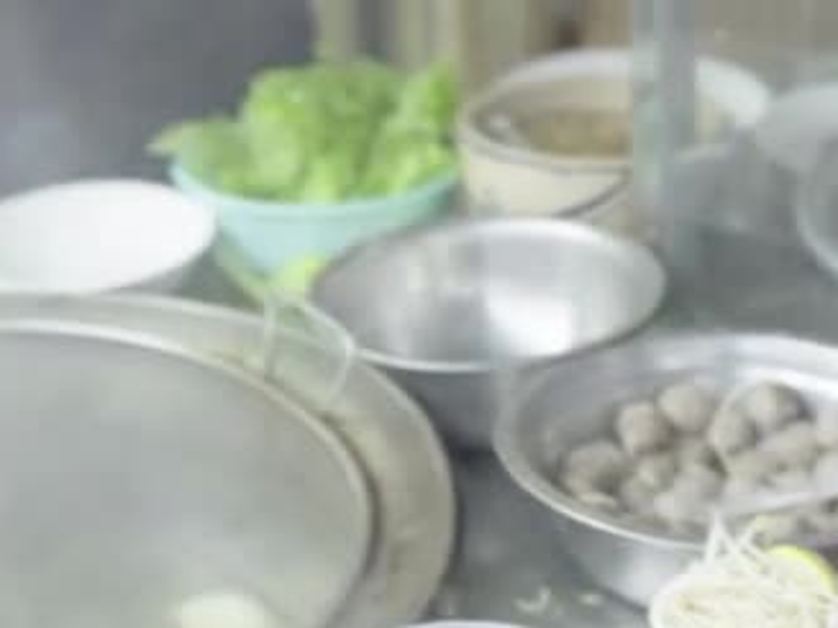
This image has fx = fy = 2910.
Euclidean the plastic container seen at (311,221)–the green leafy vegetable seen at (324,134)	11cm
